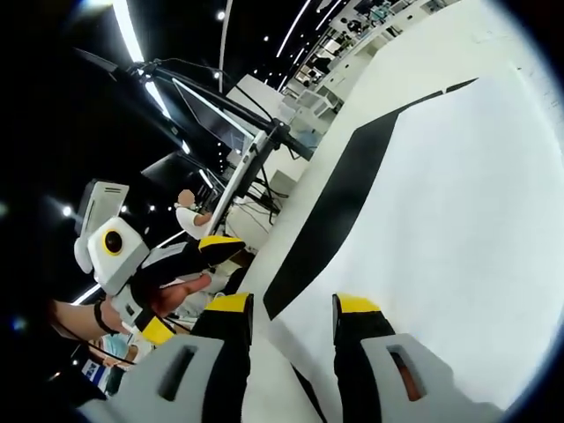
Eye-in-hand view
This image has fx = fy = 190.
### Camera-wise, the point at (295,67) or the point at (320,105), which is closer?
the point at (320,105)

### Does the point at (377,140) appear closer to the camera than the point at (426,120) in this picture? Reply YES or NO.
NO

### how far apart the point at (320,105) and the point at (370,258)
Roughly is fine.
317 centimeters

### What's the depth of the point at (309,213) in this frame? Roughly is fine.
28 centimeters

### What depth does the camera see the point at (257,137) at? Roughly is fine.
33 centimeters

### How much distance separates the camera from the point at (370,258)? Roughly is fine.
13 centimeters

